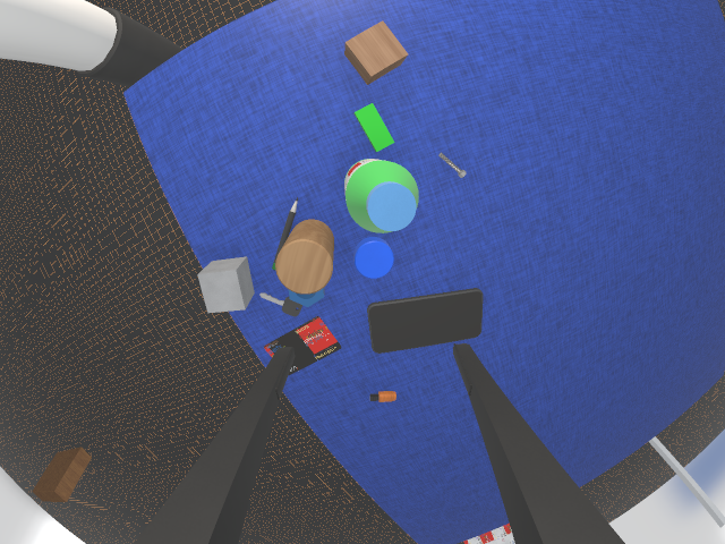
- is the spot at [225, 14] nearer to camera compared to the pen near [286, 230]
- no
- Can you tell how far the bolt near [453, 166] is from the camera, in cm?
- 34.3 centimetres
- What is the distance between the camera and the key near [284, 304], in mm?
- 388 millimetres
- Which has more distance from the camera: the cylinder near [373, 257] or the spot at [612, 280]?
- the spot at [612, 280]
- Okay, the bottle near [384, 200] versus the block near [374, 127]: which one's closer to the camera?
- the bottle
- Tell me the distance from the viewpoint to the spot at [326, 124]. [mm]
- 326 millimetres
